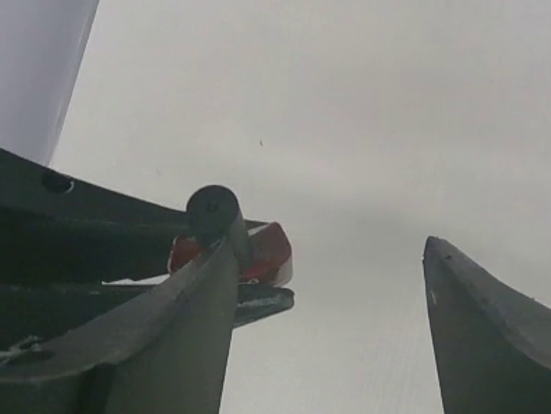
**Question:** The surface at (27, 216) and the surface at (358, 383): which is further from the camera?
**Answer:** surface at (358, 383)

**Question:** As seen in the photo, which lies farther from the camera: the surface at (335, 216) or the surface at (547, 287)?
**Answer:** surface at (335, 216)

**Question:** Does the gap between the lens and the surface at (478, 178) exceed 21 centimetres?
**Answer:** Yes.

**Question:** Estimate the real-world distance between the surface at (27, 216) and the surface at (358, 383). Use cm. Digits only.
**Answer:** 35.9

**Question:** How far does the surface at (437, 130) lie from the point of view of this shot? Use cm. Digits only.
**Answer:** 45.9

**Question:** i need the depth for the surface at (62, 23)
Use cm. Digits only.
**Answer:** 77.6

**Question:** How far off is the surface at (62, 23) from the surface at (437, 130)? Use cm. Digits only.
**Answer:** 56.4

